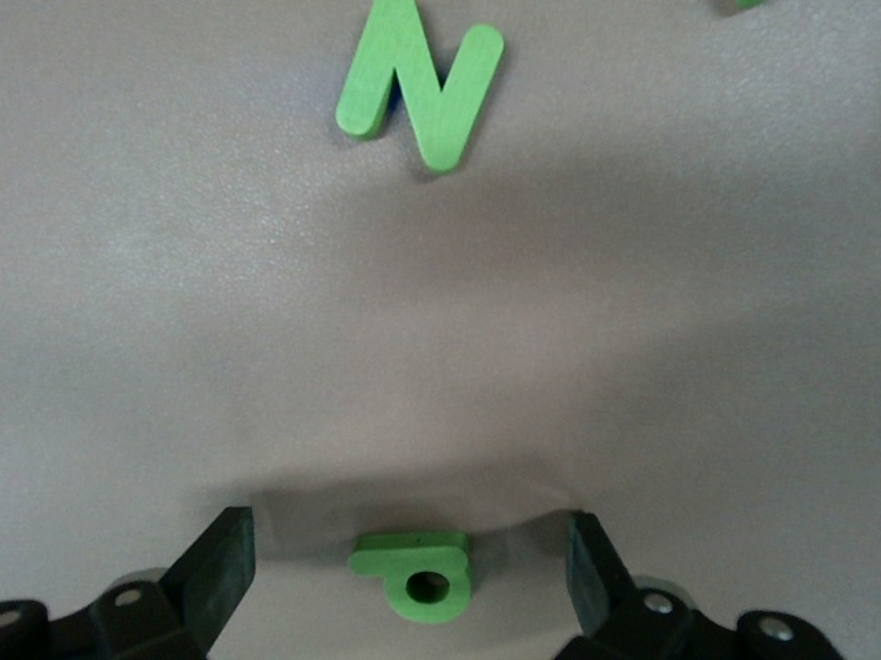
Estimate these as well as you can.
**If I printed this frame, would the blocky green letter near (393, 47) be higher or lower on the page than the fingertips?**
Higher

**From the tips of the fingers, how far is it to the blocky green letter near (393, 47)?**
About 13.4 cm

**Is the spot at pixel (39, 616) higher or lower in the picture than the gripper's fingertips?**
Lower

